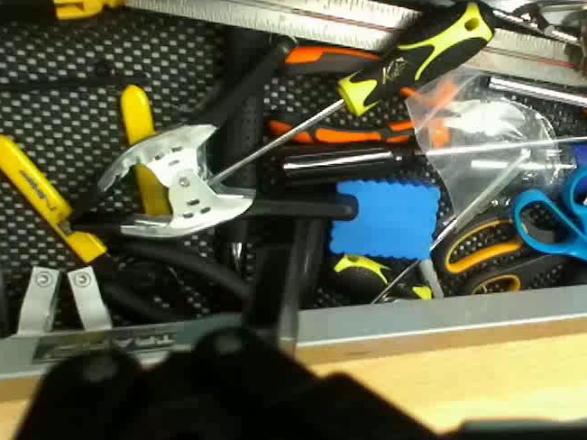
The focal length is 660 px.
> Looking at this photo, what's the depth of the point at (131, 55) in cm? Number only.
41.1
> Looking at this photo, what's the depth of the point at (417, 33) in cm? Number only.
38.6
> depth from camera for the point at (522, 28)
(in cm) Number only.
42.2
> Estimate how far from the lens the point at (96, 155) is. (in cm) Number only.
42.2
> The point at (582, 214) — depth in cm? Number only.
44.9
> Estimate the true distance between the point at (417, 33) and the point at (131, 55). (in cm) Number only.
16.9
